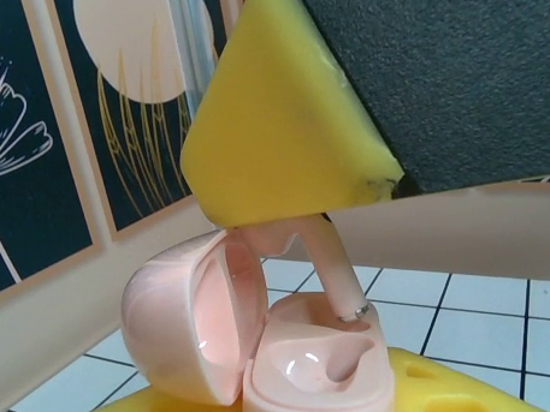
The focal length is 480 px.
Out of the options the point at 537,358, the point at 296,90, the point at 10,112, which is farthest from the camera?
the point at 10,112

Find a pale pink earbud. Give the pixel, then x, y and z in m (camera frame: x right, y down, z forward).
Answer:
[337, 268], at (0.011, 0.011, 0.082)

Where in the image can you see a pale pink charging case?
(318,384)

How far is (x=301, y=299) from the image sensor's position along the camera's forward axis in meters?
0.091

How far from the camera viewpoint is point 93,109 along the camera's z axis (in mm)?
662

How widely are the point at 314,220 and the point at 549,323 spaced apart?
53.4cm

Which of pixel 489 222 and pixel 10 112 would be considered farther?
pixel 489 222

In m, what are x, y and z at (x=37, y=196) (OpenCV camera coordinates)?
(-0.286, -0.012, 0.597)

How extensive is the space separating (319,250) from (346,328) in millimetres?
14

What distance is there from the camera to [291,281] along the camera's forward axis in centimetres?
71.0

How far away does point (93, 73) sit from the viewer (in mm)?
661

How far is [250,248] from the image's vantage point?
86mm

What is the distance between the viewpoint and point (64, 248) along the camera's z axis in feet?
2.061

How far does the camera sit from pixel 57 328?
0.621 meters

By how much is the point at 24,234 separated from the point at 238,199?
0.585 m

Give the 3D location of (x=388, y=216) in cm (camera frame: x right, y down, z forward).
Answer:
(18.1, 1.7, 74.7)

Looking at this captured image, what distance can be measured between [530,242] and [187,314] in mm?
701

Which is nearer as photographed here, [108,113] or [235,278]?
[235,278]

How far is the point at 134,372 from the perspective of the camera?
557 mm
